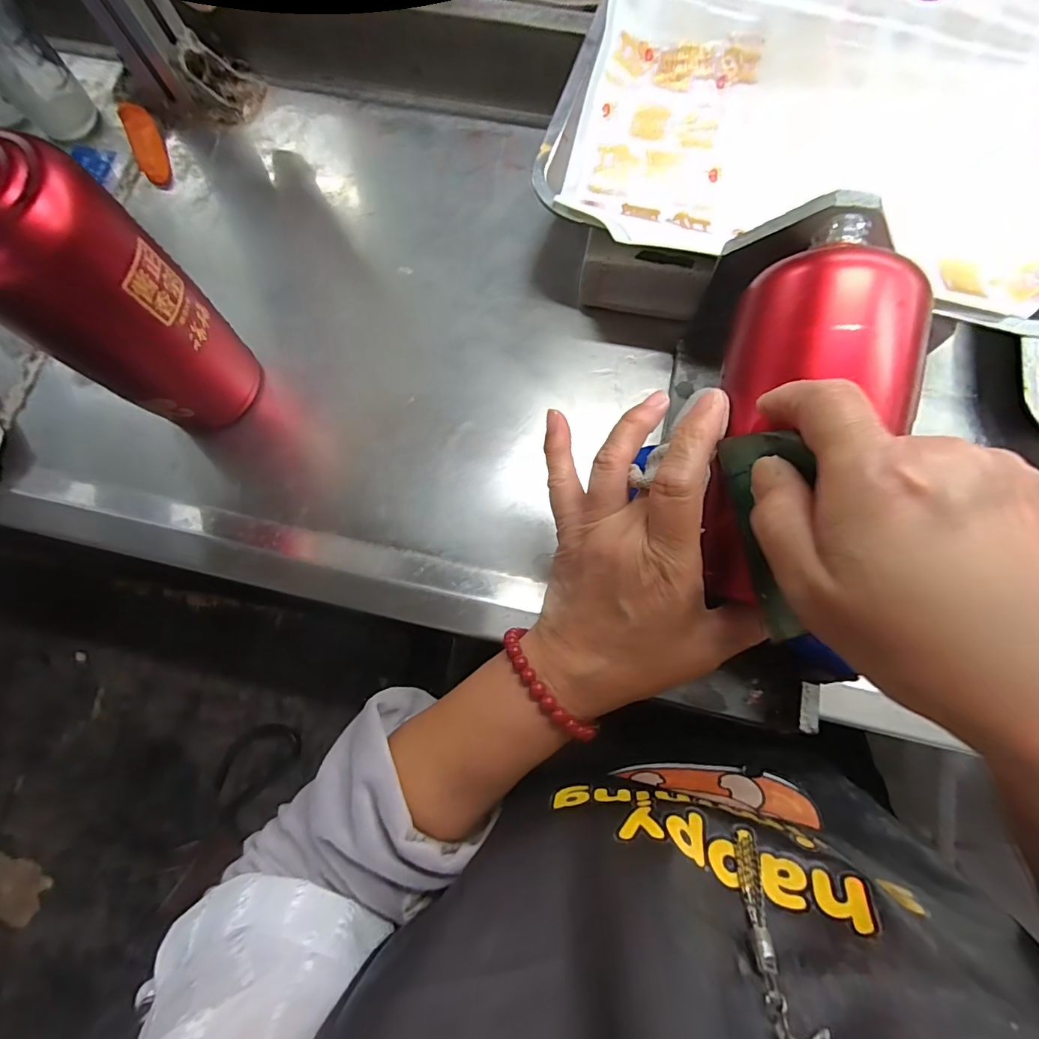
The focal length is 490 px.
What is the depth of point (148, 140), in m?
0.415
